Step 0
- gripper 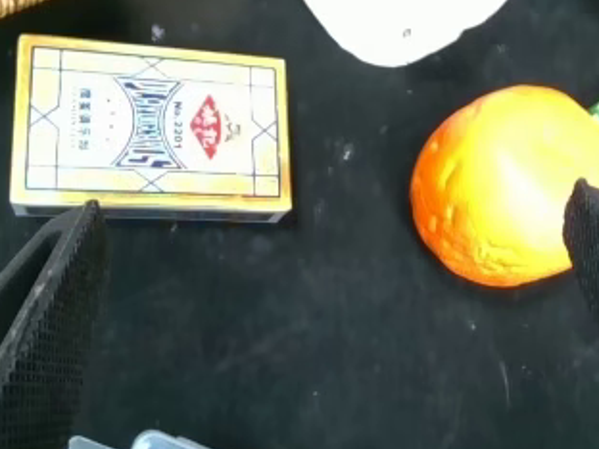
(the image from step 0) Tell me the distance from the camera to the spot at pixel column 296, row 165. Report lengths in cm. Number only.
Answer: 24.9
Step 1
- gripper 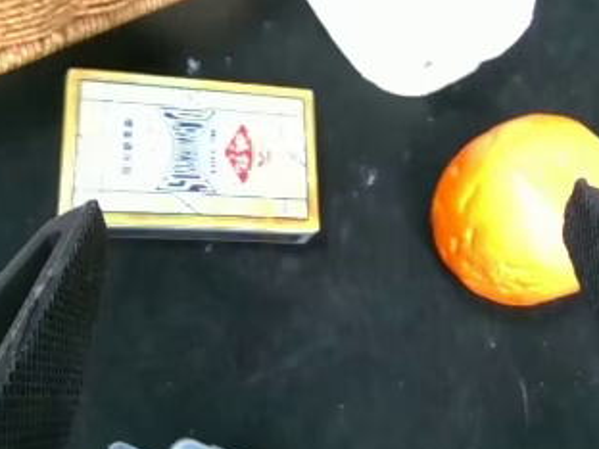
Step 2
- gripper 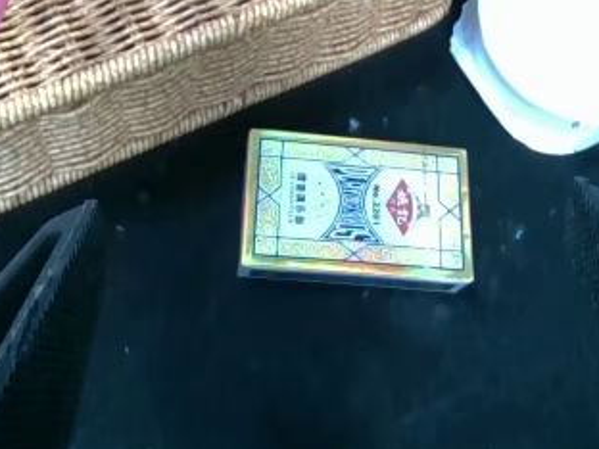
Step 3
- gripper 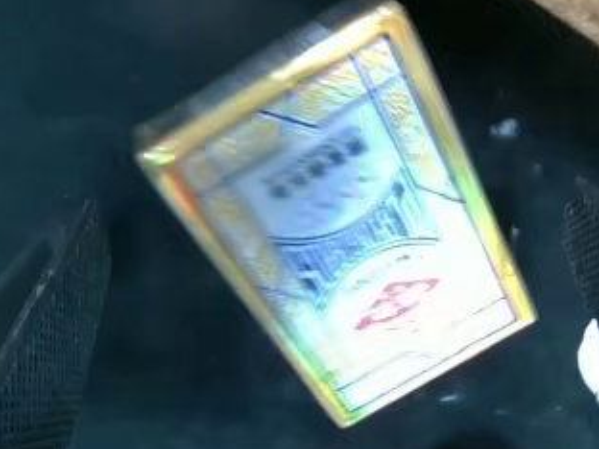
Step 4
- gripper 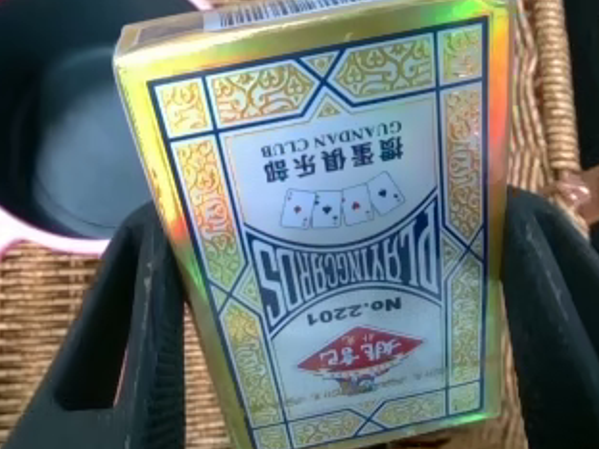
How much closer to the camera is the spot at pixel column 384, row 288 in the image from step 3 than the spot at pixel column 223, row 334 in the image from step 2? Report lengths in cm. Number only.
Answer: 10.0
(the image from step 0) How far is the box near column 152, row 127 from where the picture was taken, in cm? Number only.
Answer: 21.8
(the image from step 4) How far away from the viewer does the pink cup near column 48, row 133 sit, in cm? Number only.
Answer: 21.0
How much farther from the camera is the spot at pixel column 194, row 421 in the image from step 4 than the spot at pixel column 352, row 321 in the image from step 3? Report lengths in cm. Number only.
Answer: 7.2
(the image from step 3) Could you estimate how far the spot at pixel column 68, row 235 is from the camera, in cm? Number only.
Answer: 10.8
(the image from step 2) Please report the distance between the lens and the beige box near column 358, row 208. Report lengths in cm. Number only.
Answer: 25.9
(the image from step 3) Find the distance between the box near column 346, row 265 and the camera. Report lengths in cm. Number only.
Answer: 14.7
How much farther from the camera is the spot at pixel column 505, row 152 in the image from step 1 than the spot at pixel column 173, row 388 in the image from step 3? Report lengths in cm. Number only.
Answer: 4.6
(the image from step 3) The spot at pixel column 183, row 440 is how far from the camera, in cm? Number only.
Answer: 18.3
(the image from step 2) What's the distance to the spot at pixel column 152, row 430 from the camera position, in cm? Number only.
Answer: 23.6
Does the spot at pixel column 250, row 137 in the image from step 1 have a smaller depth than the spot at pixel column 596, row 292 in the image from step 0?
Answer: nope
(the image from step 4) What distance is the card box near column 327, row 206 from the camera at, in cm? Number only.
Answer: 10.3
